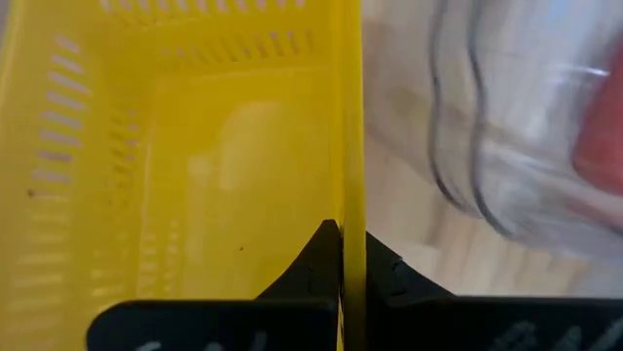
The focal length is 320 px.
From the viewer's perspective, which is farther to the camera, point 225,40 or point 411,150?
point 411,150

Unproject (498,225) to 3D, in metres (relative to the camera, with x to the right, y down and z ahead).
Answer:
(0.155, 0.042, 0.263)

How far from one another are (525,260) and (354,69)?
282 mm

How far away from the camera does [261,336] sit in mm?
36

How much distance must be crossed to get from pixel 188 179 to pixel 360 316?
156mm

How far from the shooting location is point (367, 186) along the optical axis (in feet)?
0.75

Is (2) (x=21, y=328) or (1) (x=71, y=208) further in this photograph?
(1) (x=71, y=208)

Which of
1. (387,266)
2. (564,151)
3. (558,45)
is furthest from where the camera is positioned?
(564,151)

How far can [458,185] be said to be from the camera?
244mm

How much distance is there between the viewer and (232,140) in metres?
0.20

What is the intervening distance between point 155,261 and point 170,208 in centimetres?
3.4

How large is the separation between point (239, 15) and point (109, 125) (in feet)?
0.32

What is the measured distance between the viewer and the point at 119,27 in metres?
0.18

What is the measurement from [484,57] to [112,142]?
245 mm

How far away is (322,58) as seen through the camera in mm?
191

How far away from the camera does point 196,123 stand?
0.20 meters

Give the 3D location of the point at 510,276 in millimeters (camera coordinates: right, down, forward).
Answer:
(179, 91, 283)

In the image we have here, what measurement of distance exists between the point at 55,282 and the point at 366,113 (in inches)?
7.82

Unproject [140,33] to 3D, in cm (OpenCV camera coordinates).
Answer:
(-9.7, -8.0, 17.9)

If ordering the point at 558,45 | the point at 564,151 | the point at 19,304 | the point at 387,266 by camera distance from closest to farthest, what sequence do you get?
the point at 387,266 → the point at 19,304 → the point at 558,45 → the point at 564,151

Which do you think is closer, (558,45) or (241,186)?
(241,186)

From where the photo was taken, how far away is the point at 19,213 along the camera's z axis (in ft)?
0.47

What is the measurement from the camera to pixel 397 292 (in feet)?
0.20
